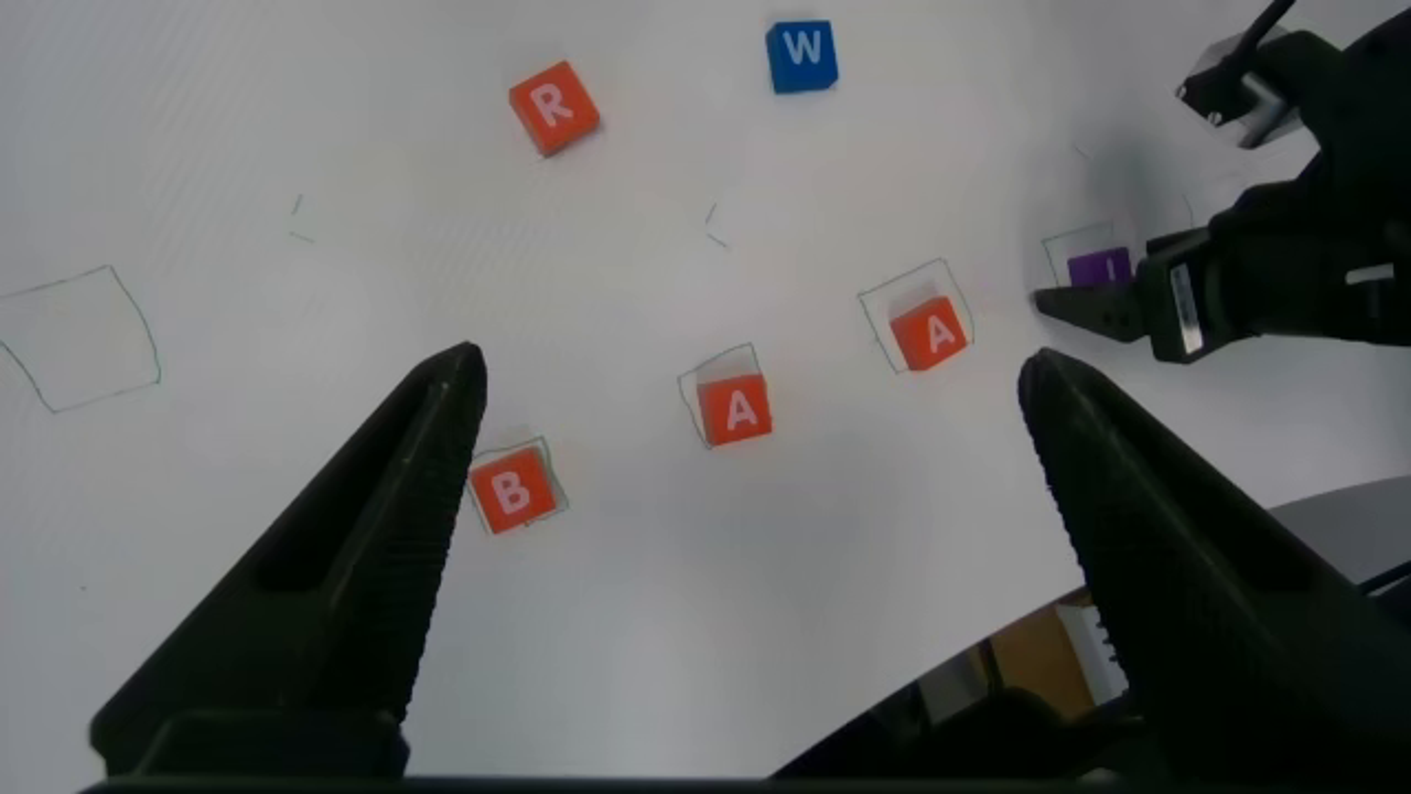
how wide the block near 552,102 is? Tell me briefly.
To grasp the block near 552,102, the gripper must open about 0.031 m.
